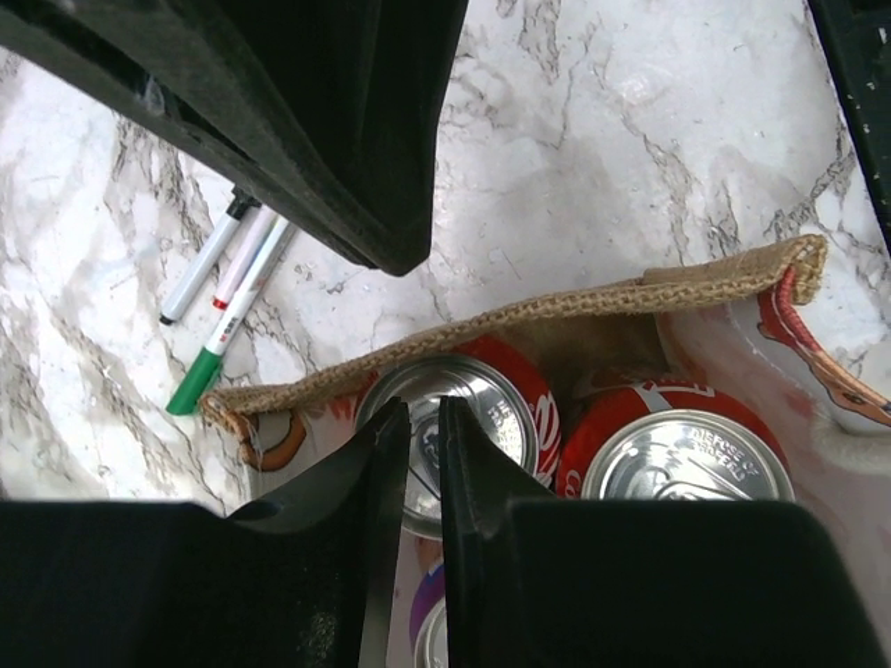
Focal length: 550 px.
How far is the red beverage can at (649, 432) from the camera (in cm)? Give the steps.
Physical size ≈ 5.2 cm
Edges: (571, 432), (772, 433)
Size in pixels = √((772 − 571)² + (433 − 432)²) = 201 px
Distance from the camera = focal length × physical size / size in pixels = 550 × 5.2 / 201 = 14.2 cm
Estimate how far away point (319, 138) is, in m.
0.076
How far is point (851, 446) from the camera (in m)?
0.122
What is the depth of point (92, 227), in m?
0.315
